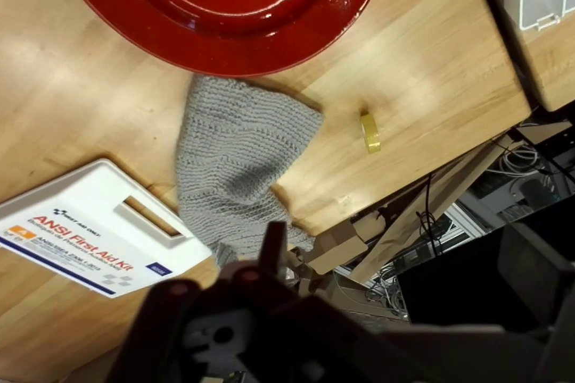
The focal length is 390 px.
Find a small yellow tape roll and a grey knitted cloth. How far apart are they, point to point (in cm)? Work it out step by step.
Small yellow tape roll: at (370, 129), depth ≈ 43.8 cm
Grey knitted cloth: at (249, 128), depth ≈ 43.5 cm
Offset in the image plane ≈ 13.5 cm
Depth offset = 43.8 - 43.5 = 0.3 cm
Total distance = √(offset in the image plane² + depth offset²) = √(13.5² + 0.3²) = 13.5 cm
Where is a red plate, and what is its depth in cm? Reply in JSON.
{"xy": [223, 38], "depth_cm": 35.9}
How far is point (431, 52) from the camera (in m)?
0.416
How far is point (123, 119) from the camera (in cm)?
42.1
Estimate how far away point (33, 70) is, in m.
0.365
